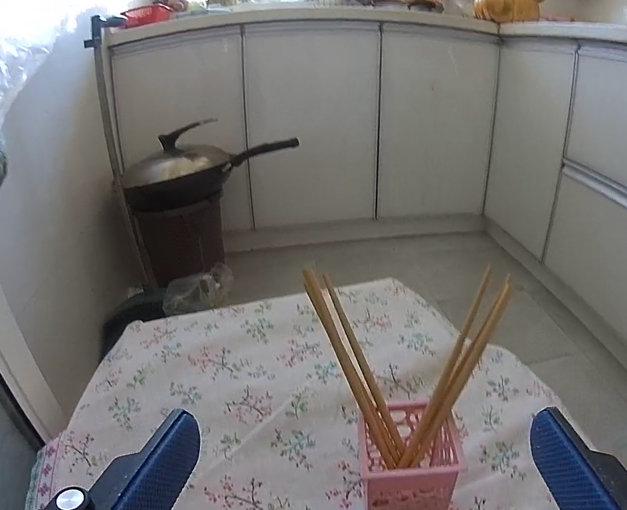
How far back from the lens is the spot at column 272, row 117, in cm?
117.5
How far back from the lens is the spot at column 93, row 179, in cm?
95.3
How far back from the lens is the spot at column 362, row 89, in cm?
116.7
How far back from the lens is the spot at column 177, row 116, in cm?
112.9
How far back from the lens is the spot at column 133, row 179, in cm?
92.3
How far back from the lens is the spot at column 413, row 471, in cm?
24.9
